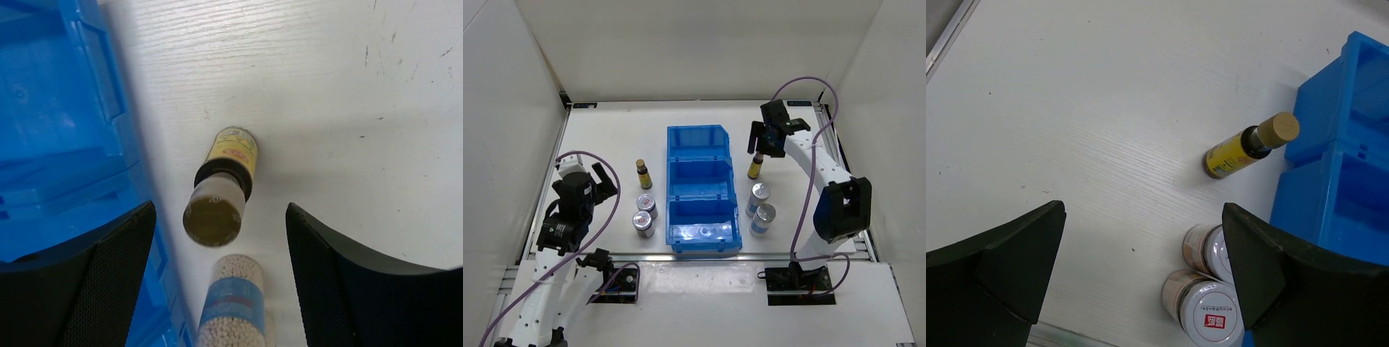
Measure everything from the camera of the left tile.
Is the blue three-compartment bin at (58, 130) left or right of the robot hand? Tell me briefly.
Easy: left.
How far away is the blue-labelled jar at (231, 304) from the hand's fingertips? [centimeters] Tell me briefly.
I'd put it at 13.2 cm.
